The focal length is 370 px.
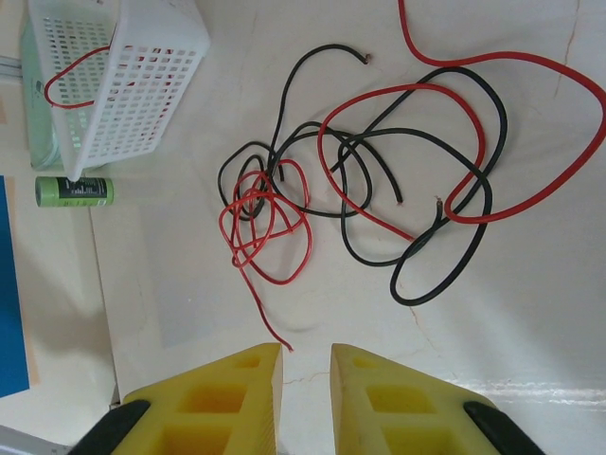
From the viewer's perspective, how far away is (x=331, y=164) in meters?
0.28

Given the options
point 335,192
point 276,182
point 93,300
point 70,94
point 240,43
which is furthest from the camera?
point 93,300

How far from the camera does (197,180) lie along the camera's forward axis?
1.415 feet

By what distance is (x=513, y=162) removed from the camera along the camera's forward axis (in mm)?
193

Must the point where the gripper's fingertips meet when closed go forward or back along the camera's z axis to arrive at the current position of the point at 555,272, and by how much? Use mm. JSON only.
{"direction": "forward", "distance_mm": 89}

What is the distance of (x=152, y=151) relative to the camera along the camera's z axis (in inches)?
19.32

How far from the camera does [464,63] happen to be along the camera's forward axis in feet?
0.67

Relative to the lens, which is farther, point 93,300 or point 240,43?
point 93,300

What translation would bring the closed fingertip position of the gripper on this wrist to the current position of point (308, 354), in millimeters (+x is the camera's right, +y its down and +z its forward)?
(5, 74, 223)

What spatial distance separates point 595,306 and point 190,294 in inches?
15.87

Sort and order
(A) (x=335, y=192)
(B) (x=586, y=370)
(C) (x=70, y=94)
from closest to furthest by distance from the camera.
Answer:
(B) (x=586, y=370), (A) (x=335, y=192), (C) (x=70, y=94)

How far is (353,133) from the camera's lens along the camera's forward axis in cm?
26.7

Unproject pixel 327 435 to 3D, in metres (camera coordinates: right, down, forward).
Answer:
(0.022, 0.173, 0.307)

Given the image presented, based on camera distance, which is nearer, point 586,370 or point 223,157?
point 586,370

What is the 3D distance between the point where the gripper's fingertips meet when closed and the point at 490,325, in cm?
15.6

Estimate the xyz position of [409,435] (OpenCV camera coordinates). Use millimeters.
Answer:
(17, 33, 59)

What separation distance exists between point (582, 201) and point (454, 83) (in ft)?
0.30

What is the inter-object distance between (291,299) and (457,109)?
0.657 ft

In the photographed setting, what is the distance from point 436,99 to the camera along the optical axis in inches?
8.69

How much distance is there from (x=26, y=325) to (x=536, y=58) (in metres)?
0.86

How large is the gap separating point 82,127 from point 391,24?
424 millimetres

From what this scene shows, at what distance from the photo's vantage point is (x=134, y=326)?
620mm

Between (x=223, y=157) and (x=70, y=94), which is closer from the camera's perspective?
(x=223, y=157)

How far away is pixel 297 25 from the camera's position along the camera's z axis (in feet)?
0.98

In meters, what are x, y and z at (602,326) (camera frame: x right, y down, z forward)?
(0.140, 0.046, 0.171)

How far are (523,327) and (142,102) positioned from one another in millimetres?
385

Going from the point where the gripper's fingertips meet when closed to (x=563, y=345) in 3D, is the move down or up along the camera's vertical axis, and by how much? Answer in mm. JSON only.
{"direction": "down", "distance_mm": 25}
